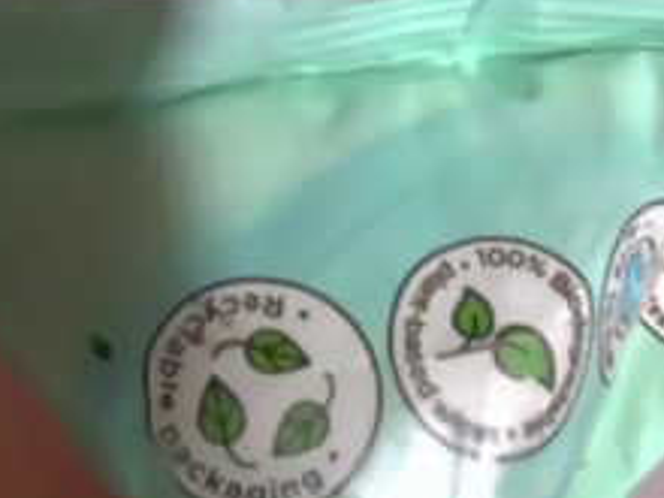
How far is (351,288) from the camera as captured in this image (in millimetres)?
75

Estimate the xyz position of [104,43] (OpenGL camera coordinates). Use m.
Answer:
(-0.018, 0.017, -0.080)

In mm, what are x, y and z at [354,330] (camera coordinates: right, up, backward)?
(2, -6, -74)

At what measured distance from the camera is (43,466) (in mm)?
505

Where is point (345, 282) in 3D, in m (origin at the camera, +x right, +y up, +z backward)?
(0.001, -0.003, -0.075)

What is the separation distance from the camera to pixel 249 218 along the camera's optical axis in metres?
0.077

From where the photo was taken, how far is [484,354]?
0.241 ft

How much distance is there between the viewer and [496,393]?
0.073 metres

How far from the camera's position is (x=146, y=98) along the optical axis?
81 millimetres

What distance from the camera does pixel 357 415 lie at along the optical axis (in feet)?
0.236

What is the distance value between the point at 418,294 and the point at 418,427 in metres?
0.010

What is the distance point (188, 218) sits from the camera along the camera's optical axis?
7.8 cm

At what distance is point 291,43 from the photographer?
8.2 cm
